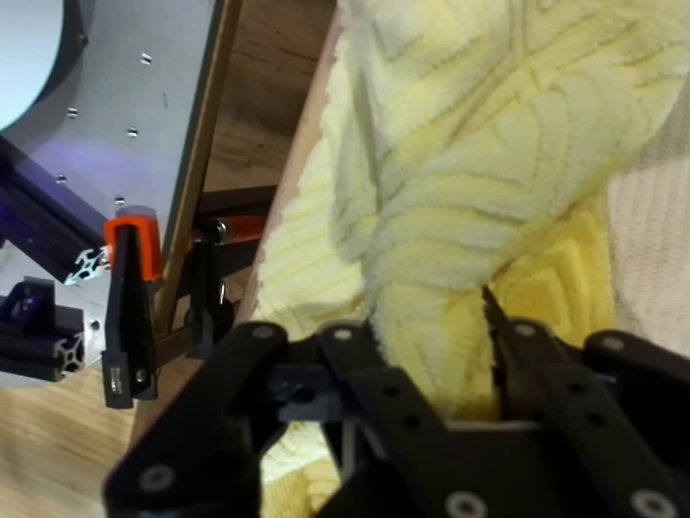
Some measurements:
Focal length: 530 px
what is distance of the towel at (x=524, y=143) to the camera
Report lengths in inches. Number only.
5.2
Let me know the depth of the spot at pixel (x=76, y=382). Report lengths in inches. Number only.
13.5
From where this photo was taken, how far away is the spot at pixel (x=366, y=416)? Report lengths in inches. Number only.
3.6
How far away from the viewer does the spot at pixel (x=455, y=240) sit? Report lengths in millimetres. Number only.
131
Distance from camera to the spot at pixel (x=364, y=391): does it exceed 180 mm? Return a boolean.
false
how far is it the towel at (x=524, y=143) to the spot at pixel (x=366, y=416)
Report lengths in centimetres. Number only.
8.2
